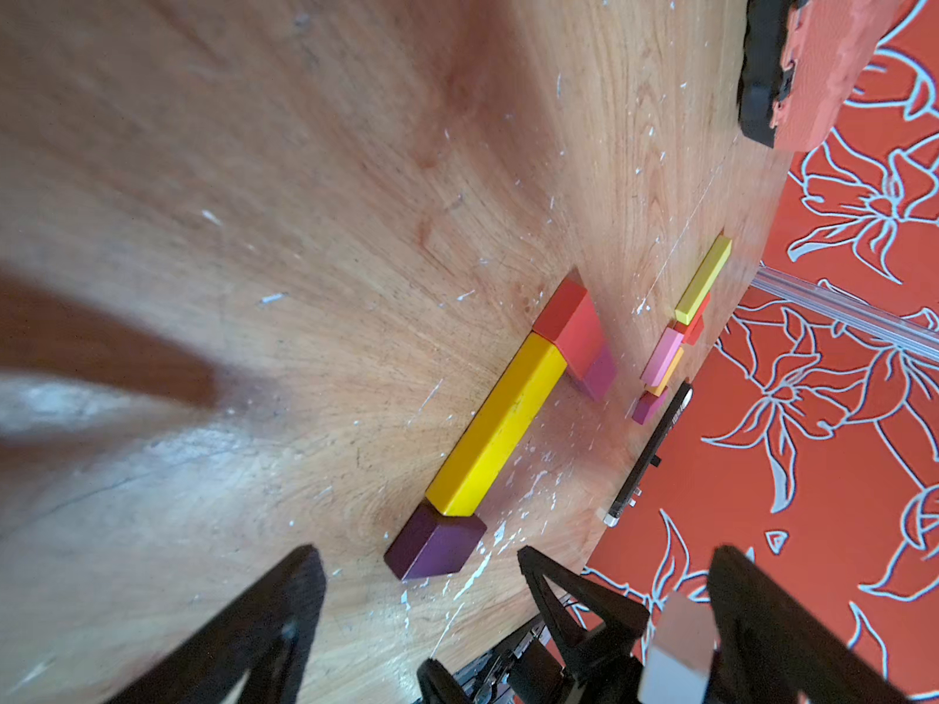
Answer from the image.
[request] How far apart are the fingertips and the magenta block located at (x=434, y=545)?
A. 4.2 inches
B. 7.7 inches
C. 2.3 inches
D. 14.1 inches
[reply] A
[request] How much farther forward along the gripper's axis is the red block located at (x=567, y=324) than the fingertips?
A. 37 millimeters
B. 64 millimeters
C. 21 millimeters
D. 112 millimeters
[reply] D
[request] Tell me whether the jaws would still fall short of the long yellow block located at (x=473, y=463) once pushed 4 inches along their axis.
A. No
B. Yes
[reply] A
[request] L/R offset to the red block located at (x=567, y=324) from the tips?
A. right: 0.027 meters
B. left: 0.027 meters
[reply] A
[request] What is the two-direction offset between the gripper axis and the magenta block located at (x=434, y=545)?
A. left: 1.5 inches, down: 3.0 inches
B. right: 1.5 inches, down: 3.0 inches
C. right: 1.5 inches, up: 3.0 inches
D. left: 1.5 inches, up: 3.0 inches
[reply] A
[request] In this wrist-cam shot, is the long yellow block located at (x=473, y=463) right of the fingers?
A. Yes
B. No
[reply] B
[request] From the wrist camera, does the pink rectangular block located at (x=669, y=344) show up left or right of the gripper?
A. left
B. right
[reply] B
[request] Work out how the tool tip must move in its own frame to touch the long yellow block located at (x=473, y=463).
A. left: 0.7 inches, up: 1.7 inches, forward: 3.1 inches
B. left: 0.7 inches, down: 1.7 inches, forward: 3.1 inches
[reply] B
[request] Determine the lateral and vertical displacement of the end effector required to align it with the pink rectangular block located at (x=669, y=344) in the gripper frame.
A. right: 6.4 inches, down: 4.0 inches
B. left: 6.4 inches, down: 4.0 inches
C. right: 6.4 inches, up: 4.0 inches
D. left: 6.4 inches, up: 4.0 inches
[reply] A
